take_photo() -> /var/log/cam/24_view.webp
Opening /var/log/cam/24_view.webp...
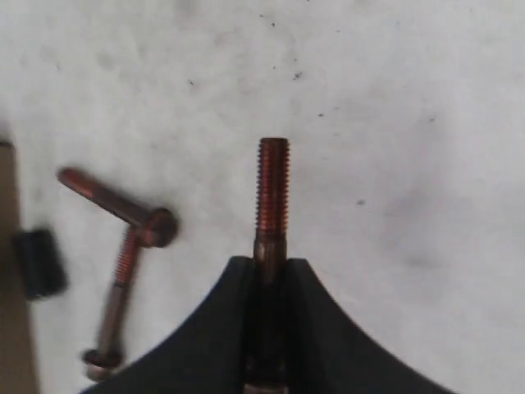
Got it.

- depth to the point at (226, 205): 192 mm
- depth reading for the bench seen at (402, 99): 170 mm
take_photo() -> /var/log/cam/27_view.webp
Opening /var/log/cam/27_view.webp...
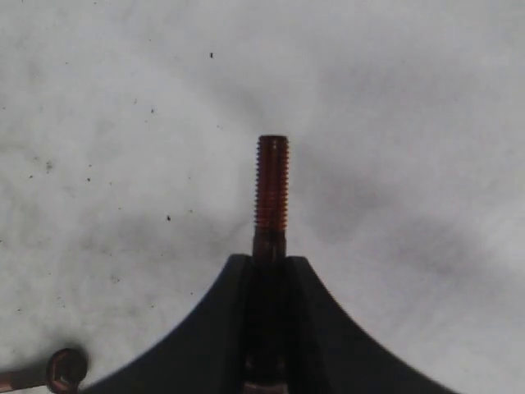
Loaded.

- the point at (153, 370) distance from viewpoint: 65 mm
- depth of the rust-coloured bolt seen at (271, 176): 109 mm
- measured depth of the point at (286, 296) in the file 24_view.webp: 106 mm
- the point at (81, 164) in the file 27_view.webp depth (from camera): 182 mm
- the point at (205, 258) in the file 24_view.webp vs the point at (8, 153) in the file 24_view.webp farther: The point at (8, 153) in the file 24_view.webp
